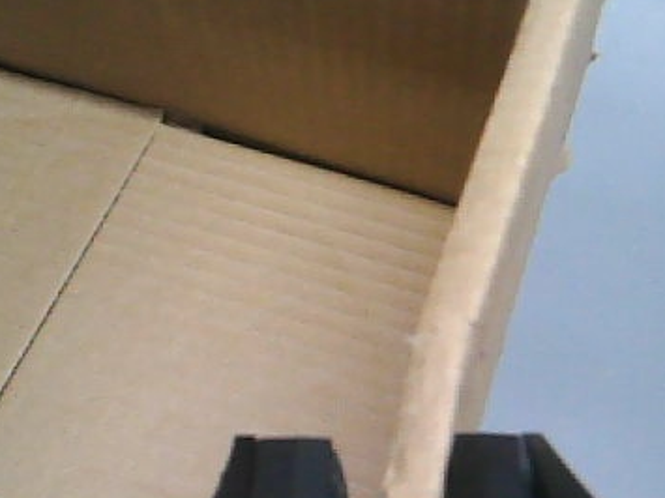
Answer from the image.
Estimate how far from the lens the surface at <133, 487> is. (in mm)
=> It's roughly 291 mm from the lens.
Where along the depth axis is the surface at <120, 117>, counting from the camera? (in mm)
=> It's about 359 mm away.
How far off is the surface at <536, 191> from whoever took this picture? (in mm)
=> The surface at <536, 191> sits about 129 mm away.
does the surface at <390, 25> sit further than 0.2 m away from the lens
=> yep
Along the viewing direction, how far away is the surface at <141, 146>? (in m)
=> Roughly 0.353 m.
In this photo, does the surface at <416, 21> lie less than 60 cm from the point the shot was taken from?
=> yep
